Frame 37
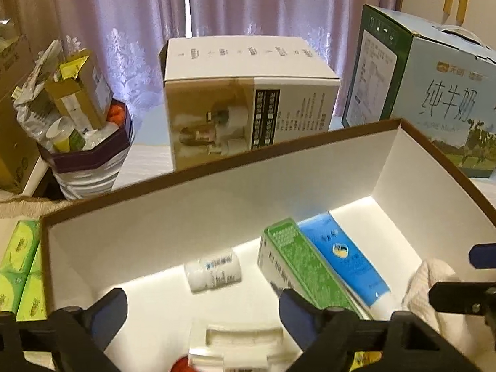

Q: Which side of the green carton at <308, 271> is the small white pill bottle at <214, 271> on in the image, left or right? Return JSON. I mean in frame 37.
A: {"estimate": "left"}
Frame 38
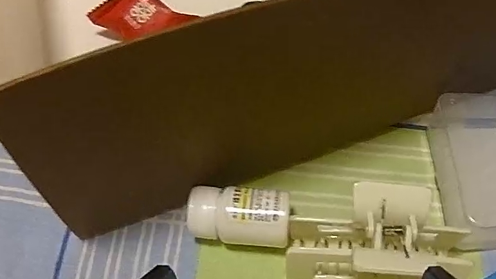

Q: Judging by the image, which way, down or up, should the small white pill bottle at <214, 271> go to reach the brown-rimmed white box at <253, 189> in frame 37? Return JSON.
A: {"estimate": "up"}
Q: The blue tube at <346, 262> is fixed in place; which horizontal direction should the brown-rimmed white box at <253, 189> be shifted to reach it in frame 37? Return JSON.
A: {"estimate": "right"}
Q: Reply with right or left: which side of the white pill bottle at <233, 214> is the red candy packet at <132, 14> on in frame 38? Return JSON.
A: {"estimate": "left"}
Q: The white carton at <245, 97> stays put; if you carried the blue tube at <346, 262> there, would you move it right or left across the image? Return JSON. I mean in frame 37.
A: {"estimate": "left"}
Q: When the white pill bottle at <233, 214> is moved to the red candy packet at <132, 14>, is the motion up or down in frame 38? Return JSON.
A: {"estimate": "up"}
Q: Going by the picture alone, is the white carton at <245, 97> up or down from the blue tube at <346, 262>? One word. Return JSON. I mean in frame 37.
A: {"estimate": "up"}
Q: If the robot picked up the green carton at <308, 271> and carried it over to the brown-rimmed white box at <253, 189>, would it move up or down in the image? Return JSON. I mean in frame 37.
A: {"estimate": "up"}
